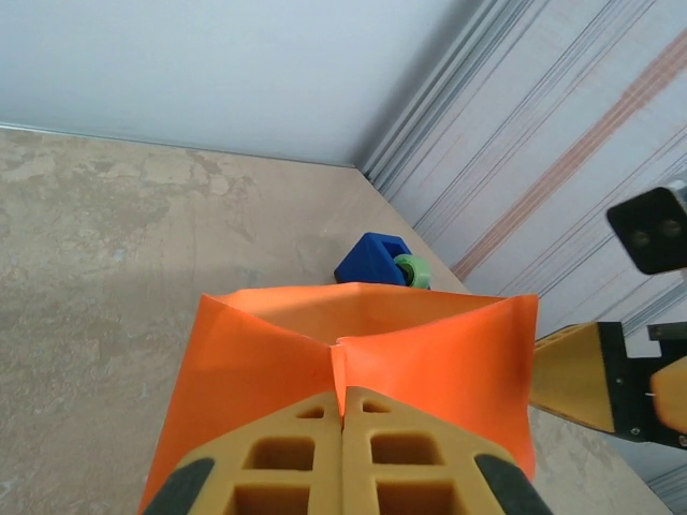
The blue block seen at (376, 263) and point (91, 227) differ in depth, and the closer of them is point (91, 227).
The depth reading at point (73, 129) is 45.6 cm.
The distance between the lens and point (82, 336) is 26.4 cm.
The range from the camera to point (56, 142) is 37.7 cm.
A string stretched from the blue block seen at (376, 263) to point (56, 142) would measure 31.9 cm.
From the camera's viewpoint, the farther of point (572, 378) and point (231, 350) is point (572, 378).
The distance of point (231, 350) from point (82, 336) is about 20.4 cm.
